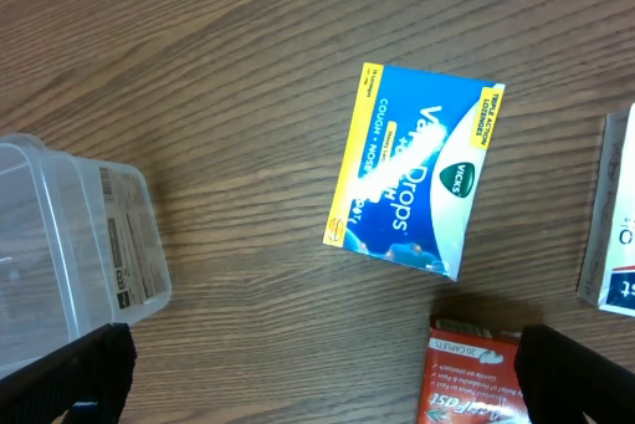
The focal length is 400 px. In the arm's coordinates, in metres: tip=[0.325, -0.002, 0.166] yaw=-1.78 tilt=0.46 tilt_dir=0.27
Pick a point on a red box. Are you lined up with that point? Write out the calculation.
Red box: at (470, 386)
Going straight down, the gripper lands at: (376, 251)
Gap right in the image: about 0.052 m
Gap up in the image: about -0.073 m
Image right, in the arm's axes = (cos(yaw), sin(yaw)) = (cos(-1.78), sin(-1.78)) = (-0.208, -0.978)
Image up, in the arm's axes = (-sin(yaw), cos(yaw)) = (0.978, -0.208)
Move = gap right * image right + gap up * image up = 0.052 * (-0.208, -0.978) + (-0.073) * (0.978, -0.208) = (-0.082, -0.036) m
Target = tip + move = (0.325, -0.002) + (-0.082, -0.036) = (0.243, -0.038) m
Distance to move = sqrt((-0.082)^2 + (-0.036)^2) = 0.090 m
Lined up (within 0.02 m)? 0.090 >= 0.02, so no
